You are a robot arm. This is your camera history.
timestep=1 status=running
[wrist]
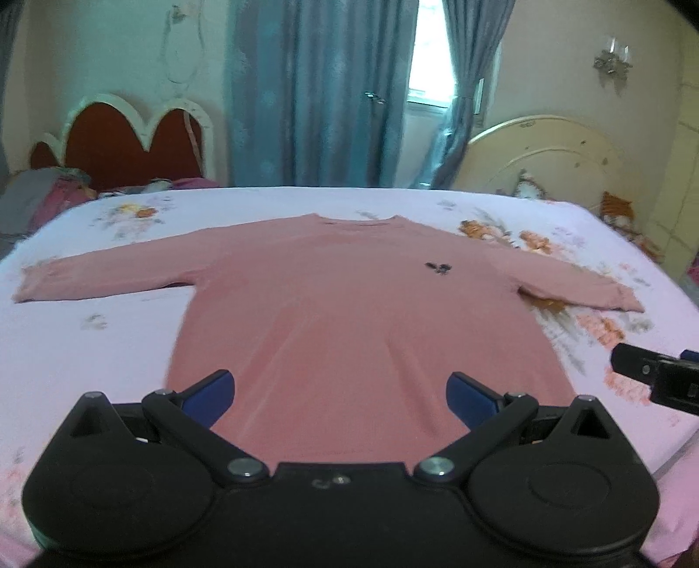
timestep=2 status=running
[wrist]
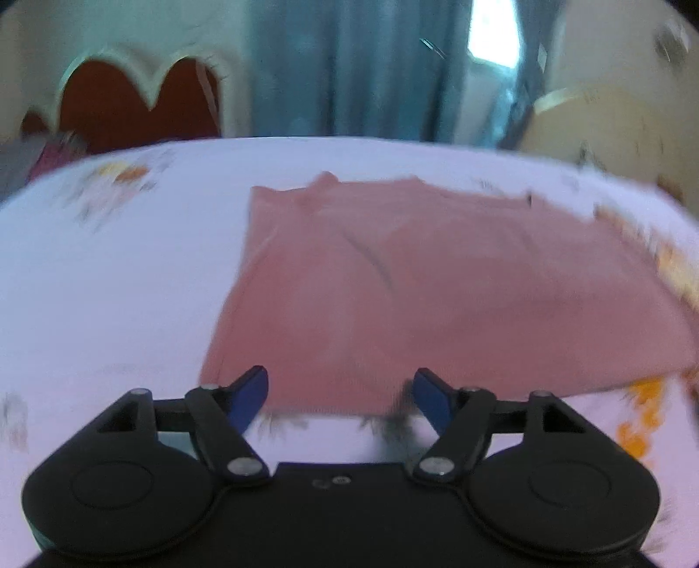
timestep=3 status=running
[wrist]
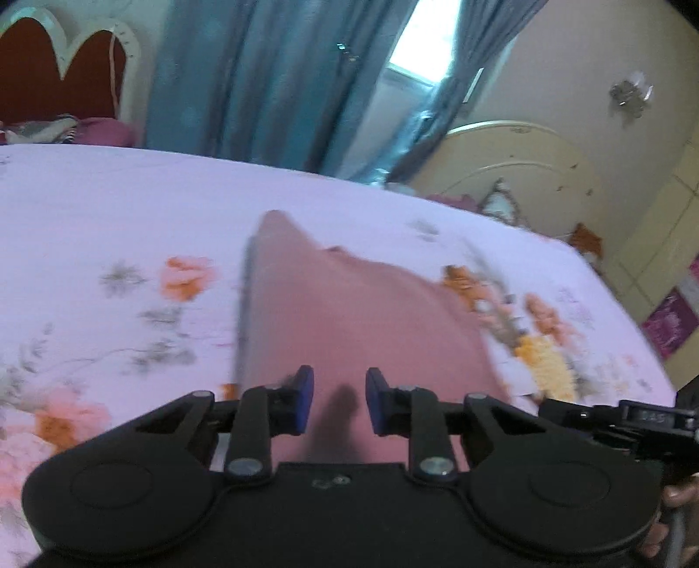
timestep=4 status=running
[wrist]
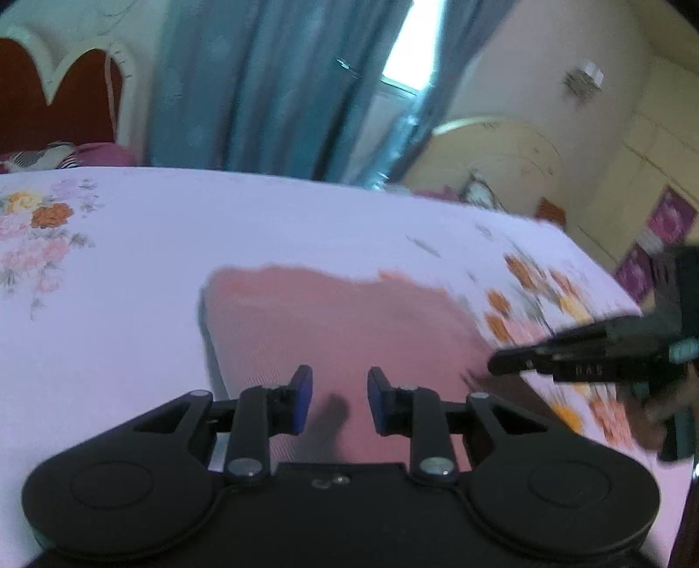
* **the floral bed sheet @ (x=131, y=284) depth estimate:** 24.6cm
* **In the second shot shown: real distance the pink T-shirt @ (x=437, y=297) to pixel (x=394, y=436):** 10.7cm
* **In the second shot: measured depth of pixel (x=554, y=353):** 19.0cm
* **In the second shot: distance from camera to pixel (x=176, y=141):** 128.7cm
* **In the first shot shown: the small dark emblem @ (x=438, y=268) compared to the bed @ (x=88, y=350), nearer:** the bed
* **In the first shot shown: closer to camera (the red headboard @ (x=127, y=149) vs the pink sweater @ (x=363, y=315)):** the pink sweater
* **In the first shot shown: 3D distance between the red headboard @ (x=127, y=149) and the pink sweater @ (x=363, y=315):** 180.2cm
